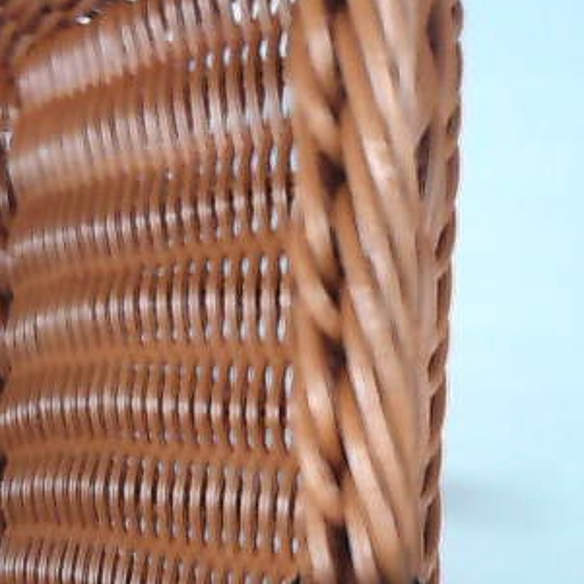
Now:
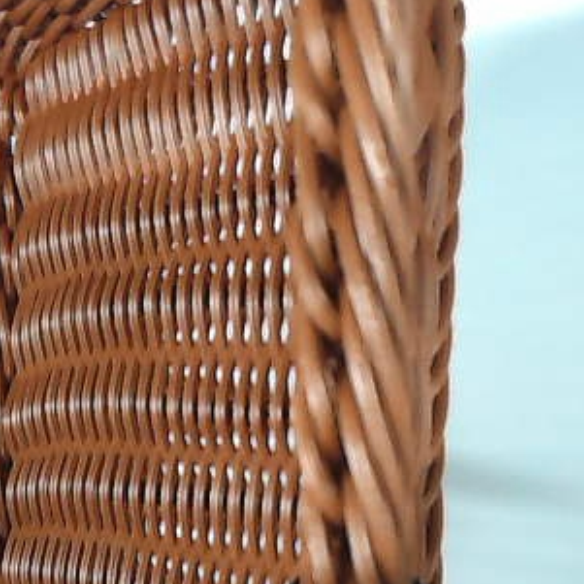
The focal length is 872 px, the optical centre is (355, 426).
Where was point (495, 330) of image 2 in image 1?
hidden
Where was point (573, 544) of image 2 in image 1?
hidden
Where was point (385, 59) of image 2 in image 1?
moved
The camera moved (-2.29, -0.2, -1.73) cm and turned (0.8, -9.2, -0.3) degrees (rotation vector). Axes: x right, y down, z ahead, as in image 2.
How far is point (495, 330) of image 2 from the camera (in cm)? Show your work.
Same point in image 1: hidden, so can't triangulate
Estimated depth ~ 32.1 cm
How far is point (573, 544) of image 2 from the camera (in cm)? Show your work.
Same point in image 1: hidden, so can't triangulate
Estimated depth ~ 28.6 cm
